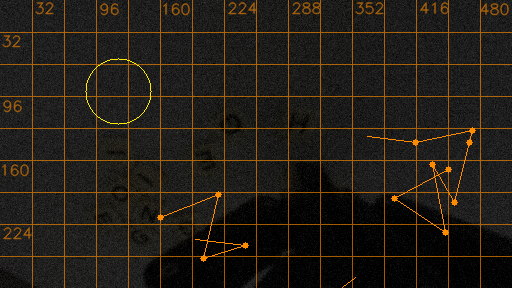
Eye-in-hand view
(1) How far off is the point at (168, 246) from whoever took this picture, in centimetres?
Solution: 20.2 cm
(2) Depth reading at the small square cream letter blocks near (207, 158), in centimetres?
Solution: 17.2 cm
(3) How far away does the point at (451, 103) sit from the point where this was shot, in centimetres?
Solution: 15.5 cm
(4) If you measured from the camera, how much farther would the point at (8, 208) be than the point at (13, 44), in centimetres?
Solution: 4.2 cm
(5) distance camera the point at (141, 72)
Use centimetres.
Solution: 16.0 cm
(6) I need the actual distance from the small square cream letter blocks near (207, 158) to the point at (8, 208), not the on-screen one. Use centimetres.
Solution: 14.9 cm
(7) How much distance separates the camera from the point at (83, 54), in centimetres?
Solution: 15.9 cm
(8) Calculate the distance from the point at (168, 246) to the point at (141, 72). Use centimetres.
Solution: 11.8 cm
